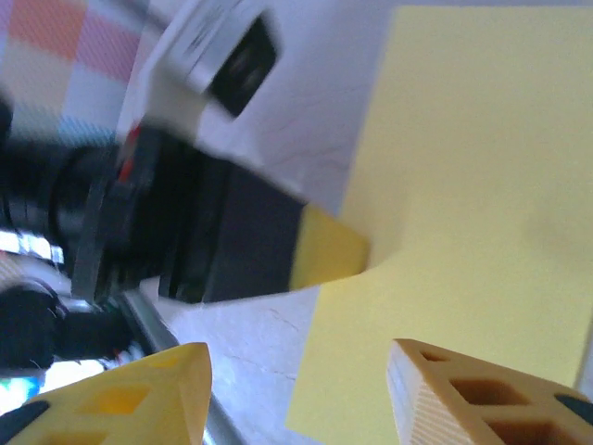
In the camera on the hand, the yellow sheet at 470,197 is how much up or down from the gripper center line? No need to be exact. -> From the hand camera's perspective, the yellow sheet is offset from the gripper centerline by 11 mm up.
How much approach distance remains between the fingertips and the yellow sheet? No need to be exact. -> For the fingertips to be even with the yellow sheet, the arm must advance 86 mm.
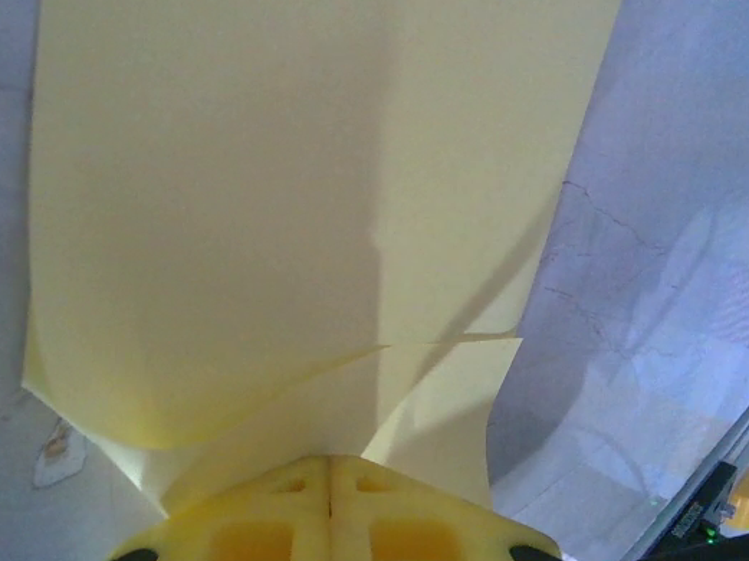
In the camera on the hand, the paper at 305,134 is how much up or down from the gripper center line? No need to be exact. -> From the hand camera's perspective, the paper at 305,134 is offset from the gripper centerline by 56 mm up.
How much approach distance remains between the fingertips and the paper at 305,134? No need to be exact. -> For the fingertips to be even with the paper at 305,134, the arm must advance 5 mm.
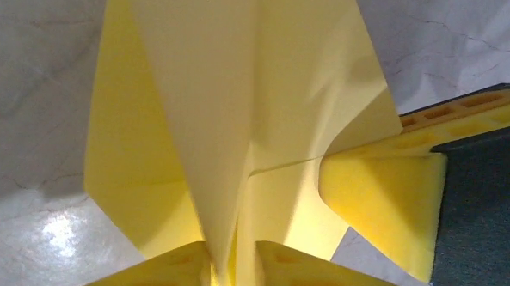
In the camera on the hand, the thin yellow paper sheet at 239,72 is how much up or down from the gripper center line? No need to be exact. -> From the hand camera's perspective, the thin yellow paper sheet at 239,72 is offset from the gripper centerline by 44 mm up.
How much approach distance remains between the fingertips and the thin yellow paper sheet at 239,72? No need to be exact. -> For the fingertips to be even with the thin yellow paper sheet at 239,72, the arm must advance 31 mm.
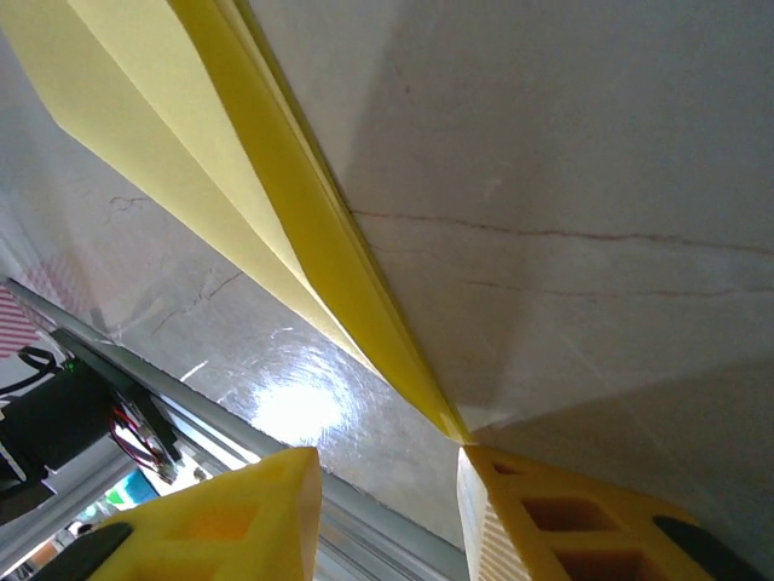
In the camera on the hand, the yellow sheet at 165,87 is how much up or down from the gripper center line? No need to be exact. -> From the hand camera's perspective, the yellow sheet at 165,87 is offset from the gripper centerline by 68 mm up.
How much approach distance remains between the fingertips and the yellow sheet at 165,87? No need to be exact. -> For the fingertips to be even with the yellow sheet at 165,87, the arm must advance 28 mm.
